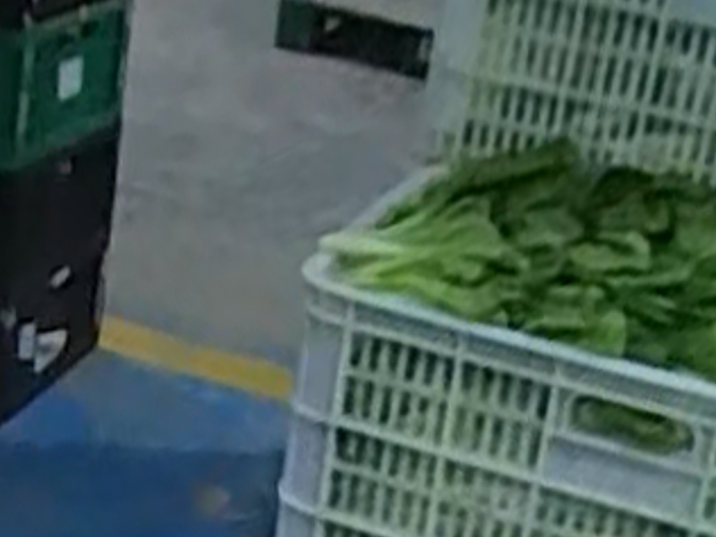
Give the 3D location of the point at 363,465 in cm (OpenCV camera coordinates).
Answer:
(0.5, 16.8, 138.7)

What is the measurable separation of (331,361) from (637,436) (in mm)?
253

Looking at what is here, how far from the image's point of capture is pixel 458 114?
5.343ft

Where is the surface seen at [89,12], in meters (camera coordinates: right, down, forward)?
(-0.363, -0.346, 2.196)

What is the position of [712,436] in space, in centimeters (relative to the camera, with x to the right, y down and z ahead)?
(26.9, 12.8, 126.1)

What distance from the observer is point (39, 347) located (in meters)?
2.456

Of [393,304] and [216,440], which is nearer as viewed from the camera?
[393,304]

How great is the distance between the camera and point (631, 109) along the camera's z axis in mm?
1577

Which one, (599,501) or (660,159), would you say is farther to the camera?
(660,159)

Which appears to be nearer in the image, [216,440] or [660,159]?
[660,159]

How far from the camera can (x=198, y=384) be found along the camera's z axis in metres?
2.629

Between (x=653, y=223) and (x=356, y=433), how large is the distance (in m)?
0.304

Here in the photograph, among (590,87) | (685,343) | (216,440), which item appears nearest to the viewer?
(685,343)

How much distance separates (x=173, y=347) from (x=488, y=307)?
1.399 m

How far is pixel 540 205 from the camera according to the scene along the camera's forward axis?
4.636 ft

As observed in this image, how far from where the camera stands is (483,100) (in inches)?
63.96

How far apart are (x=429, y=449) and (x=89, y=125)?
1.162 m

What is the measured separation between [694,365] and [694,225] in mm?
174

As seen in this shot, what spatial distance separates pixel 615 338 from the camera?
1263 mm

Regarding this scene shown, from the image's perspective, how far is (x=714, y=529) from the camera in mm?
1290

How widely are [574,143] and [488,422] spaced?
0.384 meters

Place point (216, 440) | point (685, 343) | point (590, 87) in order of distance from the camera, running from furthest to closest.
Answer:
point (216, 440)
point (590, 87)
point (685, 343)

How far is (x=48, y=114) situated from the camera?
2.270 meters
